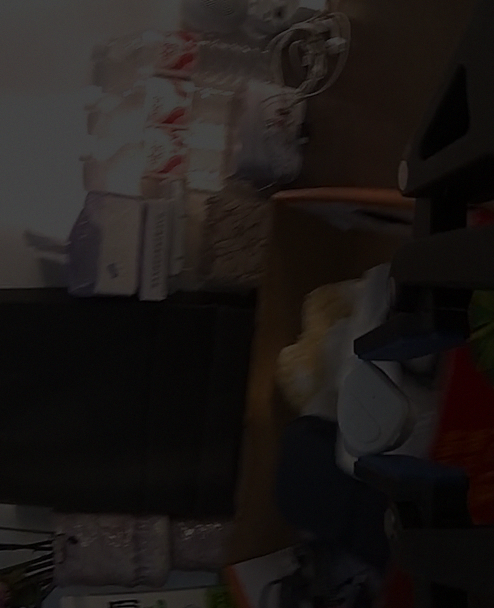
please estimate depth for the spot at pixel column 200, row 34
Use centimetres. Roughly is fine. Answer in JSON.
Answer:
{"result_cm": 59}
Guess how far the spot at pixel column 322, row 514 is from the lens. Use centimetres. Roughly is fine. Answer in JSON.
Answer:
{"result_cm": 29}
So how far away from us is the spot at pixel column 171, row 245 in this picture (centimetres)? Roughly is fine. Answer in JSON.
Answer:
{"result_cm": 53}
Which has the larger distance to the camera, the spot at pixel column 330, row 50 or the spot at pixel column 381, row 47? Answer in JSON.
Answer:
{"result": "spot at pixel column 330, row 50"}
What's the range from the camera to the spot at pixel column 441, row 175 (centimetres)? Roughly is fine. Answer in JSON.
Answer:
{"result_cm": 8}
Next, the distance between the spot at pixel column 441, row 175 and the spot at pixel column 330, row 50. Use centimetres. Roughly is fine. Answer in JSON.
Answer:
{"result_cm": 45}
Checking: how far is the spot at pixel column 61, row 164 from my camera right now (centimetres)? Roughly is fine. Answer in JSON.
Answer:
{"result_cm": 61}
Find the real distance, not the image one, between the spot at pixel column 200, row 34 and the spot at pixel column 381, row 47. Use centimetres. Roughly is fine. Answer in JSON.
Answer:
{"result_cm": 28}
